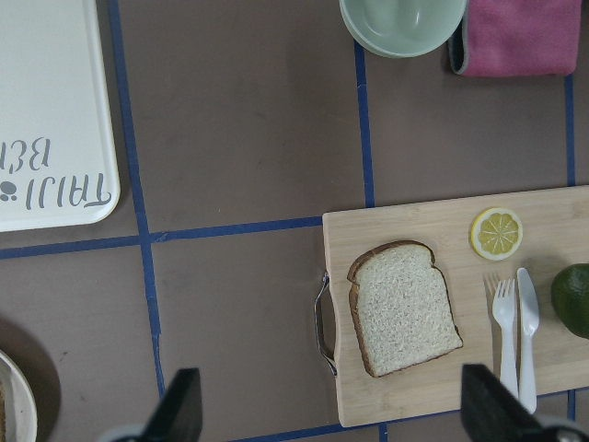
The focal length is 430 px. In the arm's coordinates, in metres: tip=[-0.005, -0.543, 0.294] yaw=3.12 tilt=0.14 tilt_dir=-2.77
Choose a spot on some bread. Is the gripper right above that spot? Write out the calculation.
Bread: pixel (399, 303)
Where the gripper would land: (273, 260)
Gap right in the picture ≈ 0.133 m
Gap up in the picture ≈ -0.051 m
Picture right, in the arm's axes = (cos(yaw), sin(yaw)) = (cos(3.12), sin(3.12)) = (-1.000, 0.022)
Picture up, in the arm's axes = (-sin(yaw), cos(yaw)) = (-0.022, -1.000)
Move = gap right · picture right + gap up · picture up = 0.133 · (-1.000, 0.022) + (-0.051) · (-0.022, -1.000) = (-0.132, 0.054) m
New position = tip + move = (-0.005, -0.543) + (-0.132, 0.054) = (-0.137, -0.489) m
Distance to move = √((-0.132)² + 0.054²) = 0.143 m
Lined up (within 0.02 m)? 0.143 ≥ 0.02, so no
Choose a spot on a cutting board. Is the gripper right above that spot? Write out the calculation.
Cutting board: pixel (555, 214)
Where the gripper would land: (273, 260)
Gap right in the picture ≈ 0.312 m
Gap up in the picture ≈ 0.040 m
Picture right, in the arm's axes = (cos(yaw), sin(yaw)) = (cos(3.12), sin(3.12)) = (-1.000, 0.022)
Picture up, in the arm's axes = (-sin(yaw), cos(yaw)) = (-0.022, -1.000)
Move = gap right · picture right + gap up · picture up = 0.312 · (-1.000, 0.022) + 0.040 · (-0.022, -1.000) = (-0.313, -0.033) m
New position = tip + move = (-0.005, -0.543) + (-0.313, -0.033) = (-0.318, -0.576) m
Distance to move = √((-0.313)² + (-0.033)²) = 0.315 m
Lined up (within 0.02 m)? 0.315 ≥ 0.02, so no
